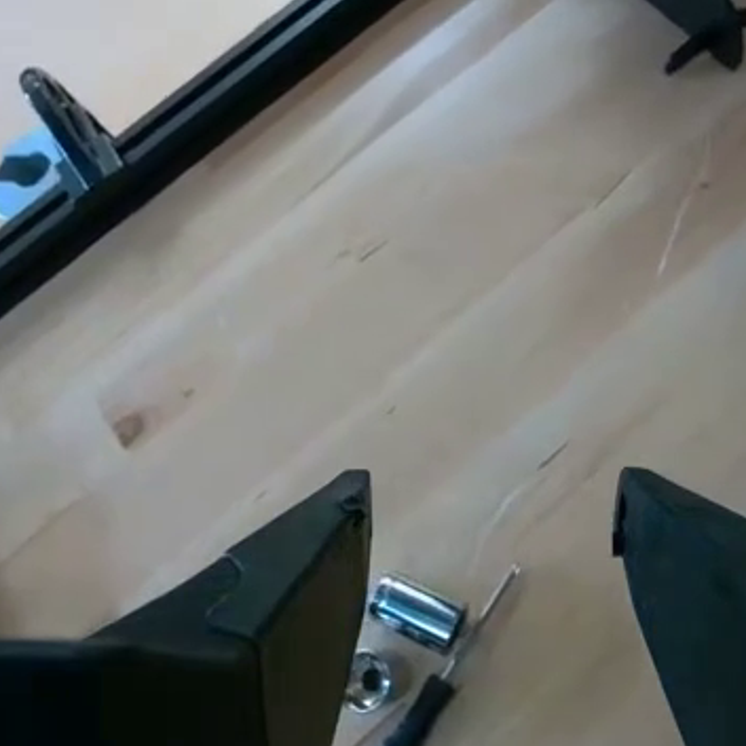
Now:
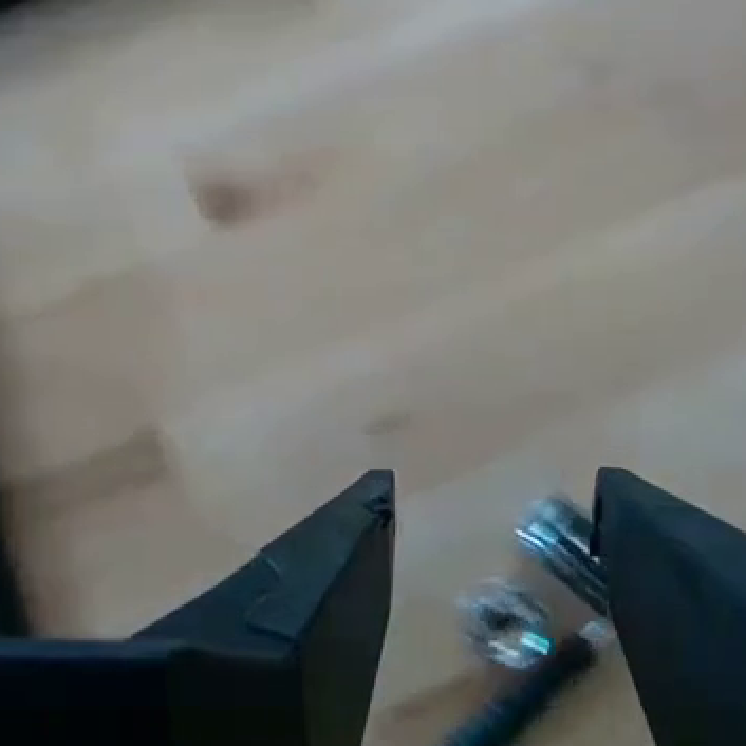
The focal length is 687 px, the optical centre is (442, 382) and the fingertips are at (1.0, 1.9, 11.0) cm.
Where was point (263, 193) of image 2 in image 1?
[161, 411]
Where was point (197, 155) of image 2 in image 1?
[111, 395]
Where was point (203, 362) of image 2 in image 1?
[140, 549]
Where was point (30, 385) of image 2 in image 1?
[25, 602]
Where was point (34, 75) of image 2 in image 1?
out of view
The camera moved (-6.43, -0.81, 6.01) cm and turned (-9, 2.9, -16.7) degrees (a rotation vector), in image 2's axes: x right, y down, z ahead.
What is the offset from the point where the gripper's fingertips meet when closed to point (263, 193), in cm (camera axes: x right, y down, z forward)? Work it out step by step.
In image 1: (161, 411)
Lens distortion: small
With the camera's turn undone = (161, 411) rotated by (9, -2.9, 16.7) degrees = (135, 213)
Disparity in x = 135 - 263 = -128 px
Pixels from centre = 135 - 442 = -307 px
Depth = (focal length * move right - pixels from centre * move ahead) / disparity = (687 * (-6.43) - (-307) * 6.01) / (-128) = (-4417.41 - (-1845.07)) / (-128) = -2572.34 / (-128) = 20.1 cm
Right of the camera = (x - centre x) * depth / focal length = (263 - 442) * 20.1 / 687 = -5.2 cm
Down from the camera = (y - centre y) * depth / focal length = (193 - 382) * 20.1 / 687 = -5.5 cm
From the fingertips = (right, down, depth) - fingertips = (-5.2, -5.5, 20.1) - (1.0, 1.9, 11.0) = (-6.2, -7.4, 9.1) cm
Between the fingers? no
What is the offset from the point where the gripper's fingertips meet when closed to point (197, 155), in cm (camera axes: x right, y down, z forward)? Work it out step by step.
In image 1: (111, 395)
Lens distortion: small
With the camera's turn undone = (111, 395) rotated by (9, -2.9, 16.7) degrees = (87, 181)
Disparity in x = 87 - 197 = -110 px
Pixels from centre = 87 - 442 = -355 px
Depth = (focal length * move right - pixels from centre * move ahead) / disparity = (687 * (-6.43) - (-355) * 6.01) / (-110) = (-4417.41 - (-2133.55)) / (-110) = -2283.86 / (-110) = 20.8 cm
Right of the camera = (x - centre x) * depth / focal length = (197 - 442) * 20.8 / 687 = -7.4 cm
Down from the camera = (y - centre y) * depth / focal length = (155 - 382) * 20.8 / 687 = -6.9 cm
From the fingertips = (right, down, depth) - fingertips = (-7.4, -6.9, 20.8) - (1.0, 1.9, 11.0) = (-8.4, -8.8, 9.8) cm
Between the fingers? no
